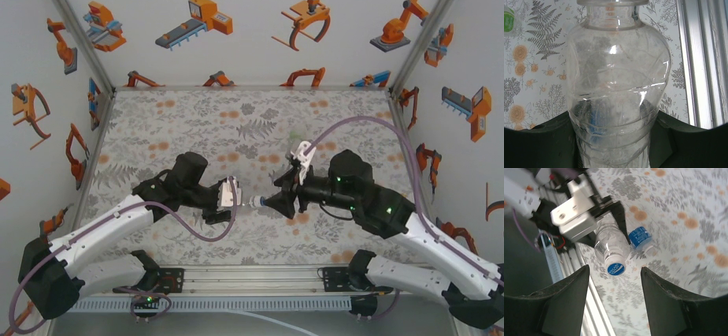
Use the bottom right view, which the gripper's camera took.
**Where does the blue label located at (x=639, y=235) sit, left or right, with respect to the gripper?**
right

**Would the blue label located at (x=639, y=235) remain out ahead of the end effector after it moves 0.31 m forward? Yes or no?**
no

